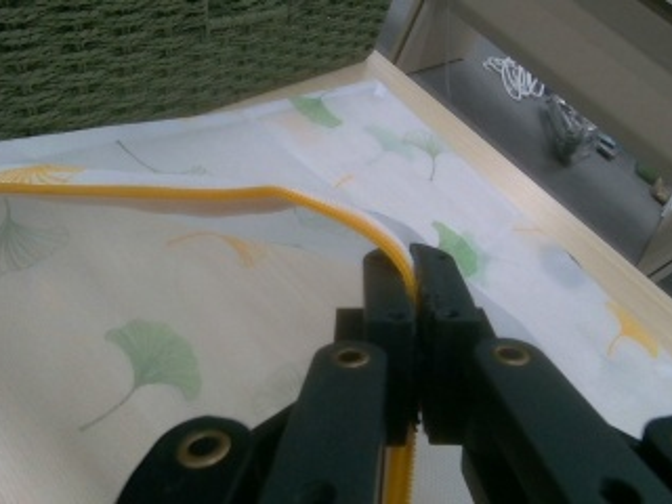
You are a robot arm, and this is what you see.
- point (x=624, y=166) distance from lens: 204.0 cm.
- depth separation point (x=383, y=162) to point (x=471, y=74): 166.2 cm.
- nearer item, point (x=334, y=175) vs point (x=290, y=351): Point (x=290, y=351).
- depth to point (x=393, y=70): 49.5 cm.
- distance camera to point (x=179, y=120): 34.3 cm.
- Distance (point (x=334, y=175), point (x=383, y=162)): 5.4 cm.
- real distance point (x=471, y=74) to point (x=393, y=70): 176.7 cm.
